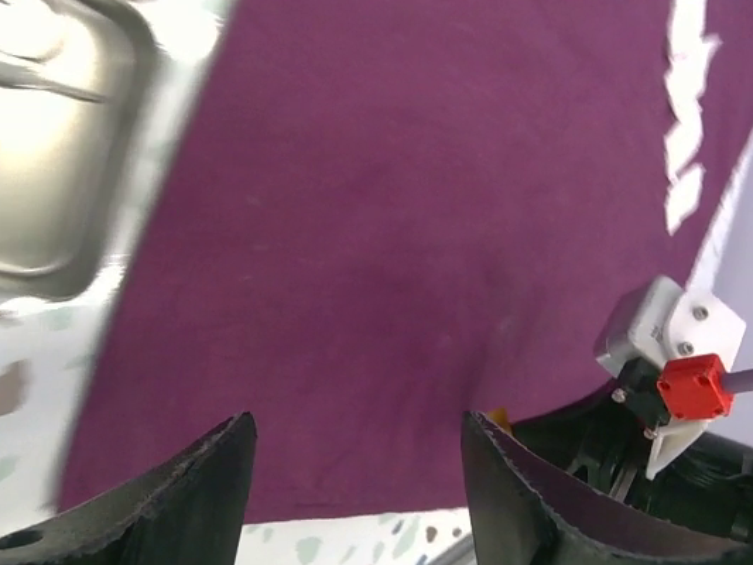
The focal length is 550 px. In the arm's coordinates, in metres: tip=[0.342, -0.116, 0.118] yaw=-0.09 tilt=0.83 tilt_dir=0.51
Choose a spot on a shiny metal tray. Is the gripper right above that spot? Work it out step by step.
Shiny metal tray: at (27, 235)
Where the gripper would land: (189, 306)
Offset right in the image ≈ -0.049 m
Offset up in the image ≈ 0.037 m
Image right, in the arm's axes = (cos(yaw), sin(yaw)) = (cos(-0.09), sin(-0.09)) = (0.996, -0.090)
Image up, in the arm's axes = (-sin(yaw), cos(yaw)) = (0.090, 0.996)
Move = offset right × image right + offset up × image up = -0.049 × (0.996, -0.090) + 0.037 × (0.090, 0.996) = (-0.045, 0.041) m
Goal = tip + move = (0.342, -0.116) + (-0.045, 0.041) = (0.297, -0.075) m
Distance to move = √((-0.045)² + 0.041²) = 0.061 m
Lined up (within 0.02 m)? 0.061 ≥ 0.02, so no
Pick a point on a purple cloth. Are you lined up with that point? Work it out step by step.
Purple cloth: at (410, 215)
Where the gripper would land: (189, 306)
Offset right in the image ≈ 0.124 m
Offset up in the image ≈ 0.018 m
Image right, in the arm's axes = (cos(yaw), sin(yaw)) = (cos(-0.09), sin(-0.09)) = (0.996, -0.090)
Image up, in the arm's axes = (-sin(yaw), cos(yaw)) = (0.090, 0.996)
Move = offset right × image right + offset up × image up = 0.124 × (0.996, -0.090) + 0.018 × (0.090, 0.996) = (0.125, 0.007) m
Goal = tip + move = (0.342, -0.116) + (0.125, 0.007) = (0.467, -0.109) m
Distance to move = √(0.125² + 0.007²) = 0.125 m
Lined up (within 0.02 m)? 0.125 ≥ 0.02, so no
